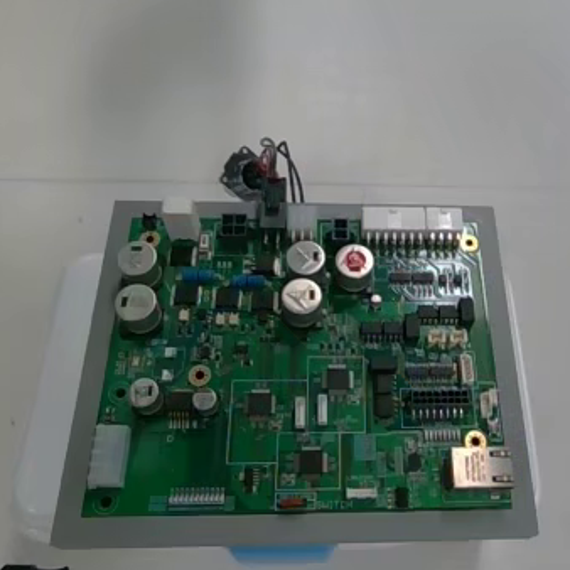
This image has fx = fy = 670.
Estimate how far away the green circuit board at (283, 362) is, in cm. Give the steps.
Actual size ≈ 17.0 cm
Edges: (107, 366), (493, 359)
Size in pixels = √((493 − 107)² + (366 − 359)²) = 386 px
Distance from the camera = focal length × actual size / size in pixels = 670 × 17.0 / 386 = 29.5 cm
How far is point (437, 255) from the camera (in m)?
0.324
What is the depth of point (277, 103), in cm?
56.3
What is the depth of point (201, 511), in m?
0.261
